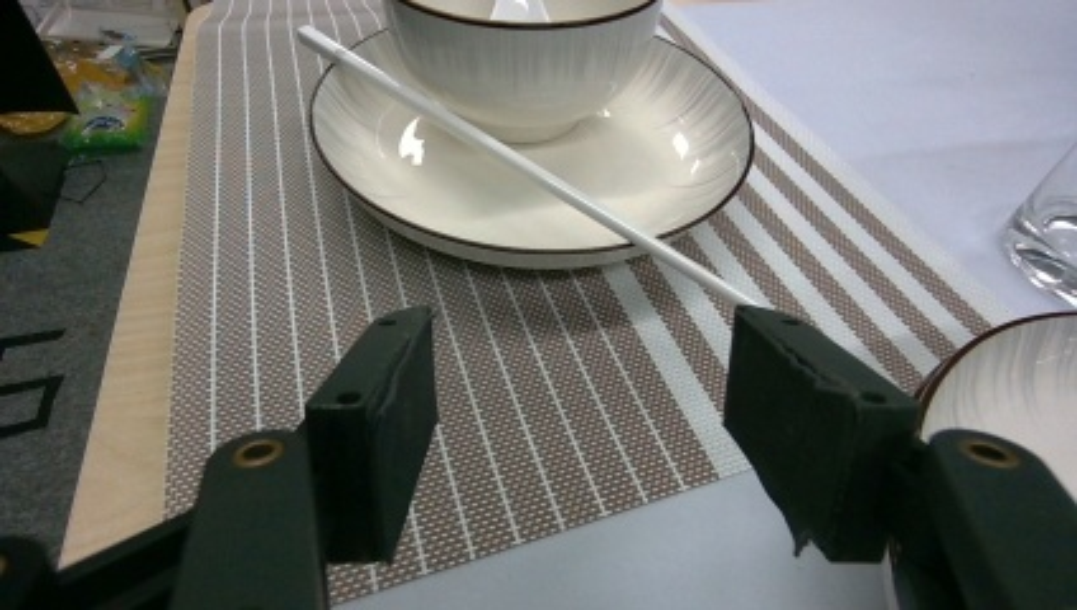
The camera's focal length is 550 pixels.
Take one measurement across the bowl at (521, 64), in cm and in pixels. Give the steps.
True span ≈ 8.7 cm
Edge pixels: (410, 71), (633, 71)
Span in pixels = 633 - 410 = 223 px
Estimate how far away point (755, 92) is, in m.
0.32
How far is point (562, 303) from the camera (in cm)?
20.5
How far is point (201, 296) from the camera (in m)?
0.20
